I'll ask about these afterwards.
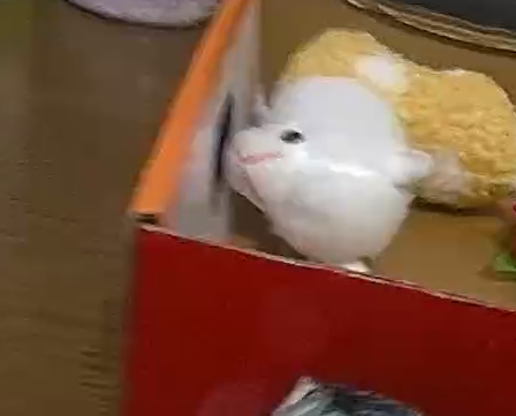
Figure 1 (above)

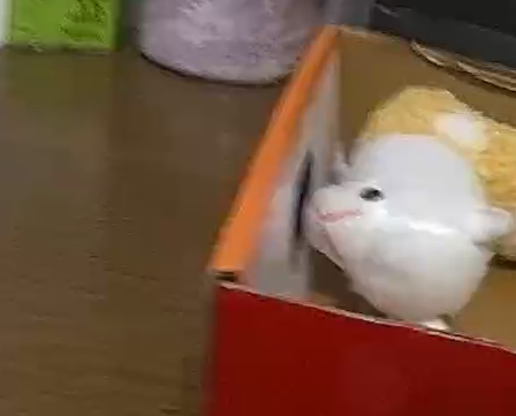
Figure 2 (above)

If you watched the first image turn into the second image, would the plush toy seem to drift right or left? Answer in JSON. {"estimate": "right"}
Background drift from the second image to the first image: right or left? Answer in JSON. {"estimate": "left"}
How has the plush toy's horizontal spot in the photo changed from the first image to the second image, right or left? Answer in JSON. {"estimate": "right"}
